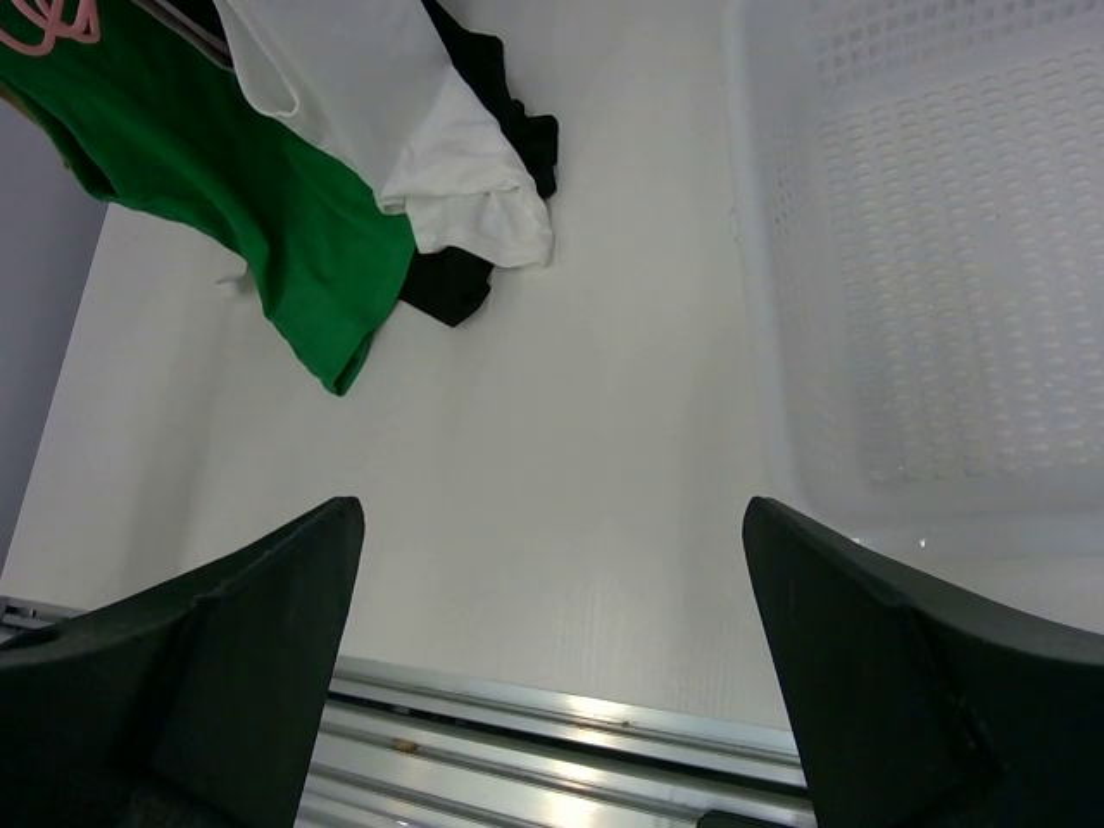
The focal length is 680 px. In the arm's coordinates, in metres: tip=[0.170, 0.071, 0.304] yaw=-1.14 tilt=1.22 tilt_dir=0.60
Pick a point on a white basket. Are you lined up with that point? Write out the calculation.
White basket: pixel (918, 138)
Where the gripper would land if lowered vertically: (764, 589)
Error right in the picture ≈ 0.127 m
Error up in the picture ≈ 0.275 m
Picture right, in the arm's axes = (cos(yaw), sin(yaw)) = (cos(-1.14), sin(-1.14)) = (0.418, -0.909)
Picture up, in the arm's axes = (-sin(yaw), cos(yaw)) = (0.909, 0.418)
Move = error right × picture right + error up × picture up = 0.127 × (0.418, -0.909) + 0.275 × (0.909, 0.418) = (0.303, 0.000) m
Goal = tip + move = (0.170, 0.071) + (0.303, 0.000) = (0.473, 0.071) m
Distance to move = √(0.303² + 0.000²) = 0.303 m
Lined up (within 0.02 m)? 0.303 ≥ 0.02, so no
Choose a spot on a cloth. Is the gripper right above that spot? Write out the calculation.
Cloth: pixel (354, 73)
Where the gripper would land if lowered vertically: (764, 589)
Error right in the picture ≈ -0.225 m
Error up in the picture ≈ 0.359 m
Picture right, in the arm's axes = (cos(yaw), sin(yaw)) = (cos(-1.14), sin(-1.14)) = (0.418, -0.909)
Picture up, in the arm's axes = (-sin(yaw), cos(yaw)) = (0.909, 0.418)
Move = error right × picture right + error up × picture up = -0.225 × (0.418, -0.909) + 0.359 × (0.909, 0.418) = (0.232, 0.355) m
Goal = tip + move = (0.170, 0.071) + (0.232, 0.355) = (0.402, 0.426) m
Distance to move = √(0.232² + 0.355²) = 0.424 m
Lined up (within 0.02 m)? 0.424 ≥ 0.02, so no
